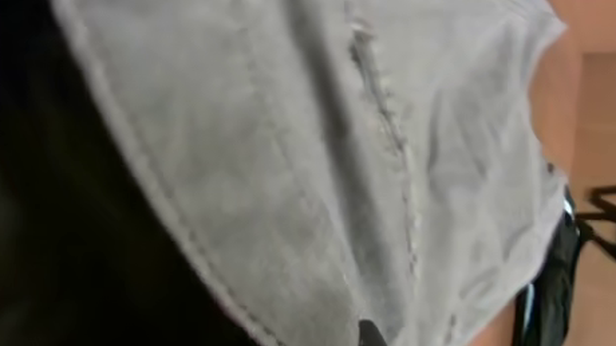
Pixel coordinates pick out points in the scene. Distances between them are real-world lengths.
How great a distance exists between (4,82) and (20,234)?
0.122 ft

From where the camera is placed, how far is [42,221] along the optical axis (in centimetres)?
11.8

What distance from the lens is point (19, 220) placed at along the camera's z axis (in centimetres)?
11.5

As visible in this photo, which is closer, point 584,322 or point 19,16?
point 19,16

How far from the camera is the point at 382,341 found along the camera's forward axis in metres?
0.078

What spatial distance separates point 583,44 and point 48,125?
106.3 cm

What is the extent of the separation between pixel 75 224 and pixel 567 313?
0.873 metres

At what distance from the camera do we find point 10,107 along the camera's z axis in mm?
109

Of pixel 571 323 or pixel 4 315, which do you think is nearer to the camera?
pixel 4 315

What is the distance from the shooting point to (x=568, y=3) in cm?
74.4

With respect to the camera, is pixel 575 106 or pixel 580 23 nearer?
pixel 580 23

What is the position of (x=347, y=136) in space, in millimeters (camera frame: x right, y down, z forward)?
(20, -18, 217)

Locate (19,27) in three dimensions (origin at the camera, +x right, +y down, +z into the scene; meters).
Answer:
(-0.066, -0.034, 0.107)

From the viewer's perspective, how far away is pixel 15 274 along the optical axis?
11.4 centimetres

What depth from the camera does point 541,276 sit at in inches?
23.17

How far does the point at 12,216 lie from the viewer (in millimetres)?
114
